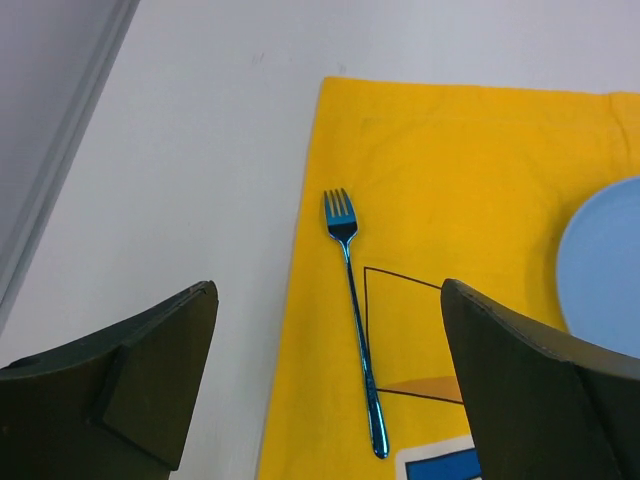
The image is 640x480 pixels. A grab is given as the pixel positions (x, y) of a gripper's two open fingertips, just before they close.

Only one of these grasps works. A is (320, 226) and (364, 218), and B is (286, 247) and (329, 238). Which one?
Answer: A

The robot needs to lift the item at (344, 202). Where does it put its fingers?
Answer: [[315, 233], [369, 222]]

